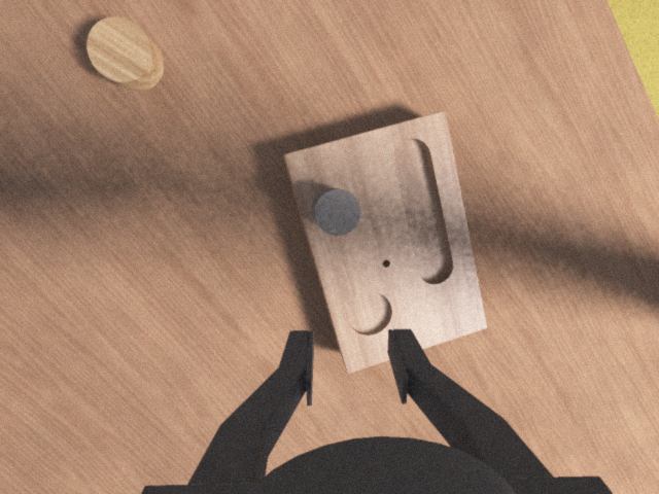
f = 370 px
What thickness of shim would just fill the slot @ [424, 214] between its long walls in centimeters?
2.9 centimeters
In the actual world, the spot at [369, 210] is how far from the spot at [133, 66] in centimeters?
18.5 centimeters
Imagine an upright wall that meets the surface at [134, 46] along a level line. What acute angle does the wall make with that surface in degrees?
90°
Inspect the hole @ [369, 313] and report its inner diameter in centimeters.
3.6 centimeters
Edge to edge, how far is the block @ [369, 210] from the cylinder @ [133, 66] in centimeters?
10.4 centimeters
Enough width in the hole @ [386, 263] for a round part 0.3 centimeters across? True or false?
true
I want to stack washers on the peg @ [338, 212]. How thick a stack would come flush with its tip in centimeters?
2.7 centimeters
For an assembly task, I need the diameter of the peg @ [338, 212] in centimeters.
3.1 centimeters
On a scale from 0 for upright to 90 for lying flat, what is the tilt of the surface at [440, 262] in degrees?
90°
